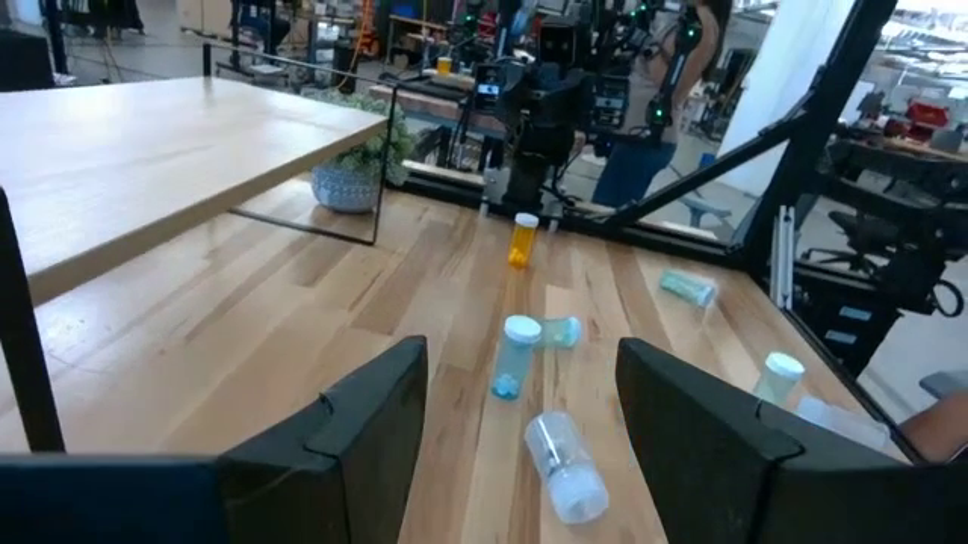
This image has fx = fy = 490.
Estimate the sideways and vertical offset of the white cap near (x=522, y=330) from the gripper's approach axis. right: 1.4 centimetres, then down: 10.1 centimetres
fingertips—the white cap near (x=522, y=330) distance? 24.3 centimetres
